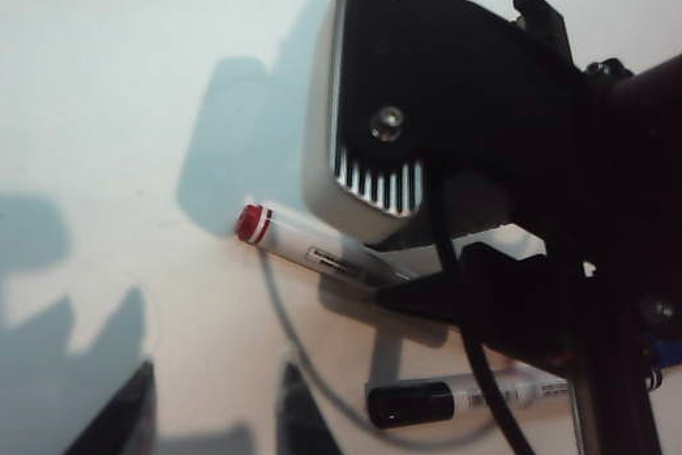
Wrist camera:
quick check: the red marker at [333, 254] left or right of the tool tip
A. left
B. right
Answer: B. right
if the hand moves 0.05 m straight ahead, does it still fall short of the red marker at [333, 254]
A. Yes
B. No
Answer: A. Yes
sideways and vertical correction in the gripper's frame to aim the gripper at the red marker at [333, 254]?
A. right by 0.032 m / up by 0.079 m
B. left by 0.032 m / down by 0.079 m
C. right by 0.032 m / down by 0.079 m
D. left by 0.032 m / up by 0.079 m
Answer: C. right by 0.032 m / down by 0.079 m
